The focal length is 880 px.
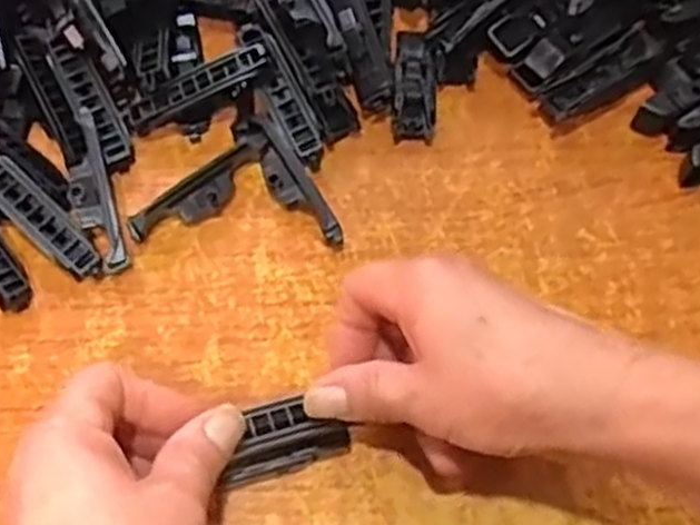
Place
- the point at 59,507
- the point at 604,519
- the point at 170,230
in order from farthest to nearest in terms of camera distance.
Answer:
1. the point at 170,230
2. the point at 604,519
3. the point at 59,507

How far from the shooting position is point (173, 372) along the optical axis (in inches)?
15.25

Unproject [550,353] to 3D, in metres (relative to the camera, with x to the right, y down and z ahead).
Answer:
(0.067, 0.030, 0.296)

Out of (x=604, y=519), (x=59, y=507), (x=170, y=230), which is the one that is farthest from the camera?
(x=170, y=230)

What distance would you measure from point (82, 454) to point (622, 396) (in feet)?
0.58

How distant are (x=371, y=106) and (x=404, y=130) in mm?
22

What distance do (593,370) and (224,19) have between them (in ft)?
0.95

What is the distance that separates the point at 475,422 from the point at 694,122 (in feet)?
0.76

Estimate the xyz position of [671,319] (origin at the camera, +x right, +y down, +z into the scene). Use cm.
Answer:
(15.0, 2.7, 41.8)

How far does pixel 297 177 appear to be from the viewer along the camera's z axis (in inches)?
16.60

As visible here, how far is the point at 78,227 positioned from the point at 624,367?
249mm

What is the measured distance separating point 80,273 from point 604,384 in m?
0.24

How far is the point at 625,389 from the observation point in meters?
0.28

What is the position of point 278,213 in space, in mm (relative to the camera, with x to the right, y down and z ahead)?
(-35, -24, 431)

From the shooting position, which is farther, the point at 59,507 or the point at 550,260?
the point at 550,260

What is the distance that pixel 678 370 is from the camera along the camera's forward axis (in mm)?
287

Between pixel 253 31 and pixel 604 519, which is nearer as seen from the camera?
pixel 604 519

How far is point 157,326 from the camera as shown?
0.40 m

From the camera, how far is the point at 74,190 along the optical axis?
40.8cm

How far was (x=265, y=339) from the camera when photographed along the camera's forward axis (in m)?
0.40

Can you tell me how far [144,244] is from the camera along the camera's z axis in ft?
1.36

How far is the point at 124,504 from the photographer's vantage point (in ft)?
0.92
